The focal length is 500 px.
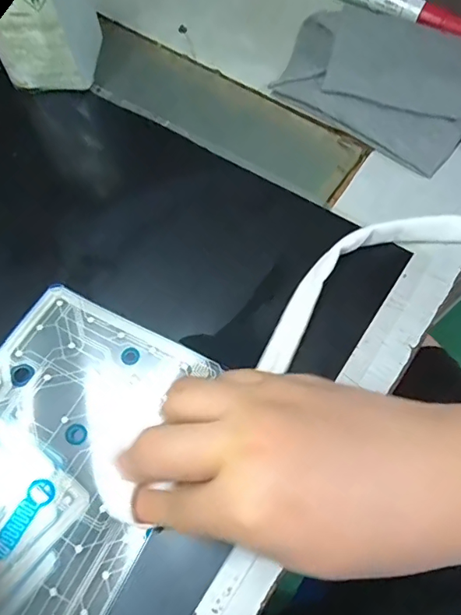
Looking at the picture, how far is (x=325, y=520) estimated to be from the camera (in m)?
0.163

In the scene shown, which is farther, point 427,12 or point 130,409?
point 427,12

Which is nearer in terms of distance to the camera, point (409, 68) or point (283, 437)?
point (283, 437)

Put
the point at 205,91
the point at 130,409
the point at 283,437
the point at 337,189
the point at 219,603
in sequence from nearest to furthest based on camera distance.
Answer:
1. the point at 283,437
2. the point at 219,603
3. the point at 130,409
4. the point at 337,189
5. the point at 205,91

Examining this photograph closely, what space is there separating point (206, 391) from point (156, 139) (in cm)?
19.5

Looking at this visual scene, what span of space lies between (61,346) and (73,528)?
0.290ft

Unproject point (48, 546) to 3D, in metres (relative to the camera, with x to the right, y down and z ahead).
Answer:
(-0.079, 0.105, 0.211)

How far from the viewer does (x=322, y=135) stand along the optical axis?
0.317 meters

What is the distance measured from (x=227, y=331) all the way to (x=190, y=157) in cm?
12.1

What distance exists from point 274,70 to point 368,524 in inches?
11.26

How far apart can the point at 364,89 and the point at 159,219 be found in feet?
0.494

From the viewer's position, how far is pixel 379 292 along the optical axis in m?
0.261

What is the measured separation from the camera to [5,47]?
0.306 meters

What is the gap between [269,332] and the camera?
25.8 centimetres

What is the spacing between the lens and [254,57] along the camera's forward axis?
13.58 inches

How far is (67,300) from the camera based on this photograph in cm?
26.4

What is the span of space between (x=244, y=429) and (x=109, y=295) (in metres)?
0.168

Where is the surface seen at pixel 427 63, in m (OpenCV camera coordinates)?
(0.122, -0.151, 0.317)

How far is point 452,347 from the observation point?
1187mm

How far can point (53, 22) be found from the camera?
0.289 m

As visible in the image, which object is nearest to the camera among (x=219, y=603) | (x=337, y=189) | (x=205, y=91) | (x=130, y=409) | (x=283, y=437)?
(x=283, y=437)

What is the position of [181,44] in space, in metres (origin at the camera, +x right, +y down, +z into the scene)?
(-0.033, -0.181, 0.356)

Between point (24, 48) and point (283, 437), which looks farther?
point (24, 48)
